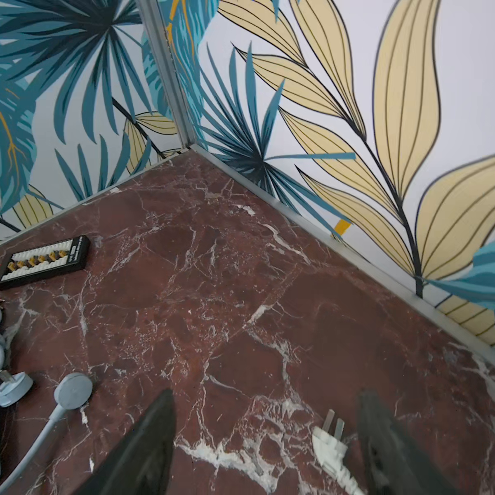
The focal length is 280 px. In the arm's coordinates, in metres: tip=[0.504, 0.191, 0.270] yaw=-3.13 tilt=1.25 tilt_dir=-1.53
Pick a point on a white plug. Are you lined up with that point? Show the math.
White plug: pixel (329, 449)
Where the gripper would land, going straight down: (284, 491)
Gap right in the image ≈ 0.048 m
Gap up in the image ≈ 0.031 m
Image right, in the arm's axes = (cos(yaw), sin(yaw)) = (cos(-3.13), sin(-3.13)) = (-1.000, -0.012)
Image up, in the arm's axes = (-sin(yaw), cos(yaw)) = (0.012, -1.000)
Move = gap right × image right + gap up × image up = 0.048 × (-1.000, -0.012) + 0.031 × (0.012, -1.000) = (-0.048, -0.032) m
New position = tip + move = (0.504, 0.191) + (-0.048, -0.032) = (0.456, 0.159) m
Distance to move = √((-0.048)² + (-0.032)²) = 0.058 m
Lined up (within 0.02 m)? 0.058 ≥ 0.02, so no
